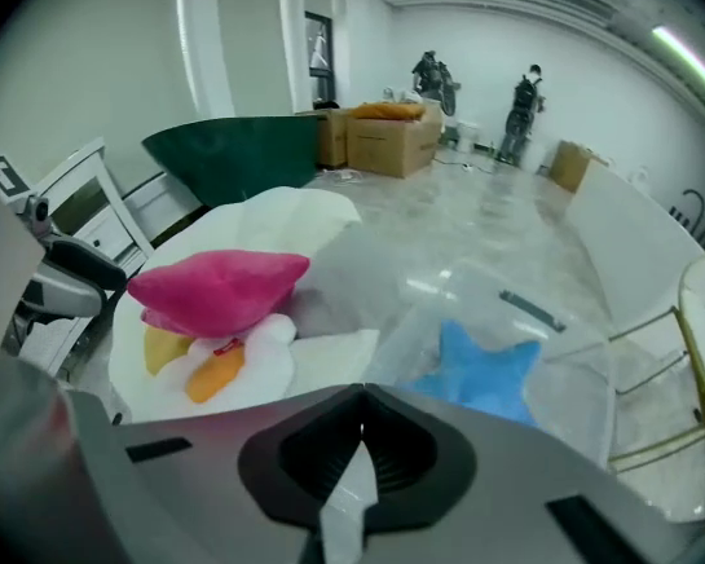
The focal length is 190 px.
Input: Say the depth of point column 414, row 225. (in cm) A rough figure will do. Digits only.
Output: 99
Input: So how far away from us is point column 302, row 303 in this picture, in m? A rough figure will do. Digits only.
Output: 0.40
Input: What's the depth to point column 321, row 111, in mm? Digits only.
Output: 1322
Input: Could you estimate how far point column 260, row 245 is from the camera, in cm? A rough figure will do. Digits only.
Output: 60
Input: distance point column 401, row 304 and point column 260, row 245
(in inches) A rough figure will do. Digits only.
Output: 19
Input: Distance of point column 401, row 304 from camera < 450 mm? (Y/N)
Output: Y
